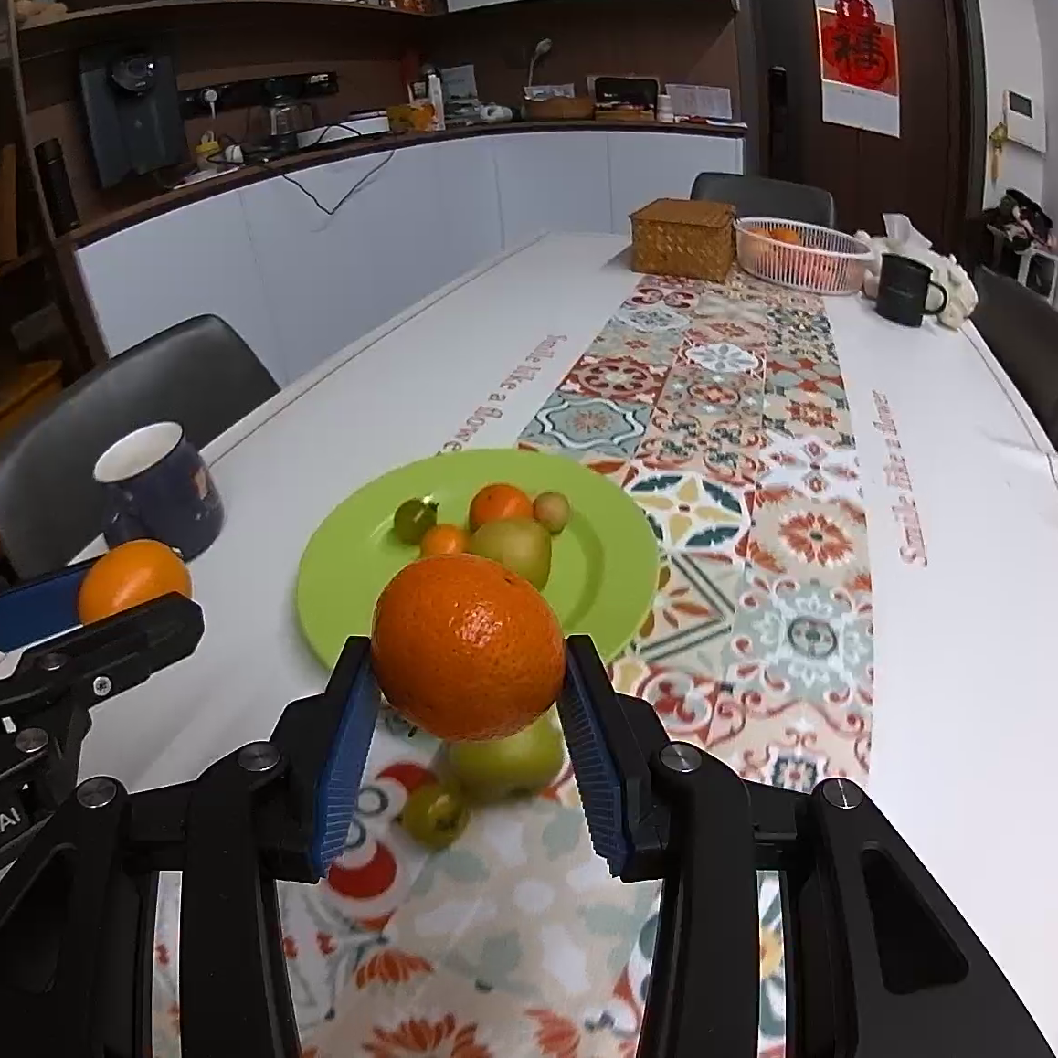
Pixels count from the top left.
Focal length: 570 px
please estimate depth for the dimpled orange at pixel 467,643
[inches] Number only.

3.7

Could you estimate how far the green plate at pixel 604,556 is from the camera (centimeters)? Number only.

32.9

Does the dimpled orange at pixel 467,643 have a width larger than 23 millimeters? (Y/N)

Y

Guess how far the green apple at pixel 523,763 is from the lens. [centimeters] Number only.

20.6

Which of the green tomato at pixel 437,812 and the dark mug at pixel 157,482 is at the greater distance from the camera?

dark mug

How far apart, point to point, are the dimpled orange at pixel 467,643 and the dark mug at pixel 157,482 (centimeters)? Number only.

33.2

